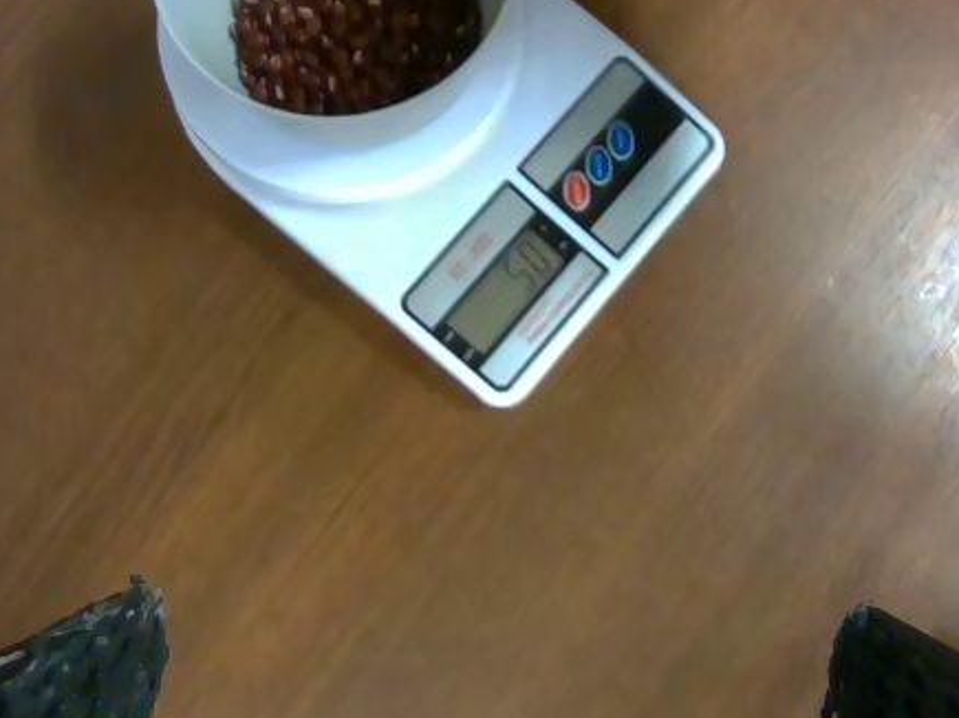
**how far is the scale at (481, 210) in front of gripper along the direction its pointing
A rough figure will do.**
The scale at (481, 210): 22cm.

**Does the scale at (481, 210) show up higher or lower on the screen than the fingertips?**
In the photo, the scale at (481, 210) appears higher than the fingertips.

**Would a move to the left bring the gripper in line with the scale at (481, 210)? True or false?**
True

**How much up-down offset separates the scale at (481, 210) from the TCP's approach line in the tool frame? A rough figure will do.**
Around 1cm up, I think.

